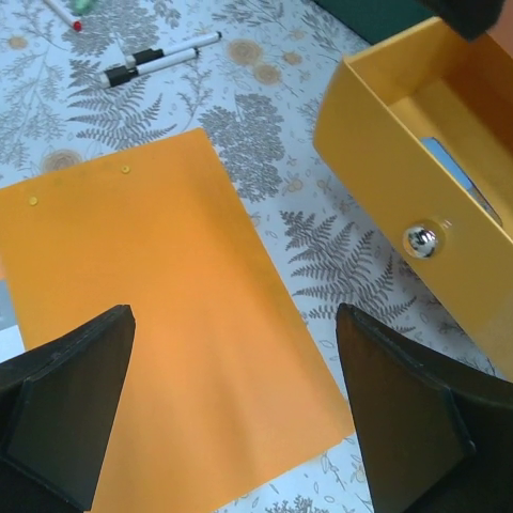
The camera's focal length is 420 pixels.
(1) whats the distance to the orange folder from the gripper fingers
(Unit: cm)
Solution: 20.3 cm
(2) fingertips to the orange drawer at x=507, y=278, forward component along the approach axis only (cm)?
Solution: 5.1 cm
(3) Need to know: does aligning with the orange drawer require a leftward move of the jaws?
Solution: no
